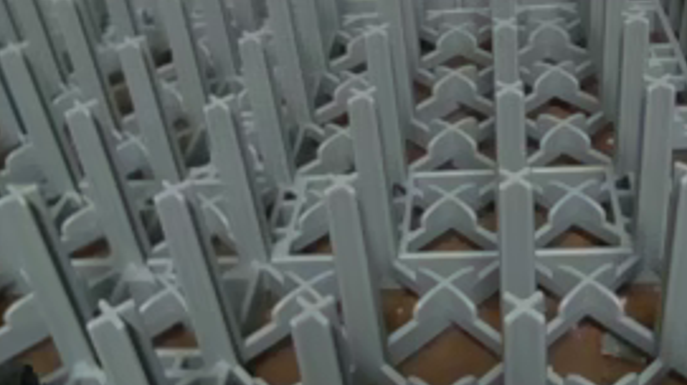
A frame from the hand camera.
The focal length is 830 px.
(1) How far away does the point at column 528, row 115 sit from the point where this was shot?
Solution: 41.1 cm
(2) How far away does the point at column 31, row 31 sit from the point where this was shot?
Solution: 50.2 cm
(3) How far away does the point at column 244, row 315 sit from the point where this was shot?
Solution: 32.8 cm
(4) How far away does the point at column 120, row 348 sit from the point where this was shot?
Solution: 22.3 cm
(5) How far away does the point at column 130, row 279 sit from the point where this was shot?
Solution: 34.4 cm
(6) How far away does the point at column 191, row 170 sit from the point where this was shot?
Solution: 41.0 cm
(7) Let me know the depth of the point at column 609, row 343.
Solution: 29.7 cm
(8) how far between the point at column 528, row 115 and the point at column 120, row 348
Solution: 25.4 cm
